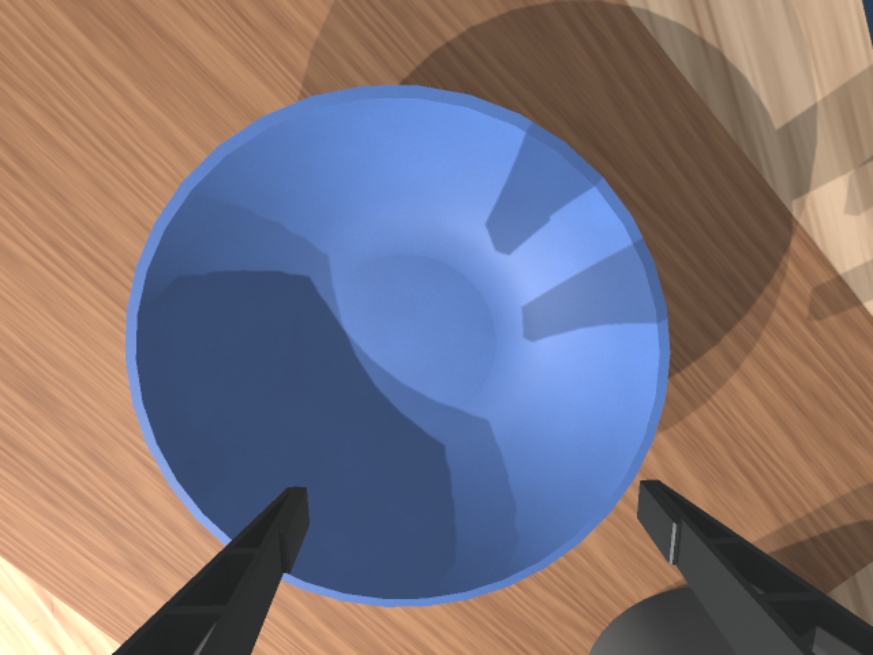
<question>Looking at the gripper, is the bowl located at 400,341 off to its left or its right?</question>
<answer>left</answer>
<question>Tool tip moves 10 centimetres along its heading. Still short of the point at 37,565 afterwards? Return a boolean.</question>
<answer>false</answer>
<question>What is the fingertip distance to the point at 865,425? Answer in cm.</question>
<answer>16.7 centimetres</answer>
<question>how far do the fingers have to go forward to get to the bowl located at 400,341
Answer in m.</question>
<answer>0.053 metres</answer>
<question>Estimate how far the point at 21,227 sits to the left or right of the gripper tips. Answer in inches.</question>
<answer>6.1 inches to the left</answer>
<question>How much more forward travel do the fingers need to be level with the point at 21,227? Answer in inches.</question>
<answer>2.3 inches</answer>
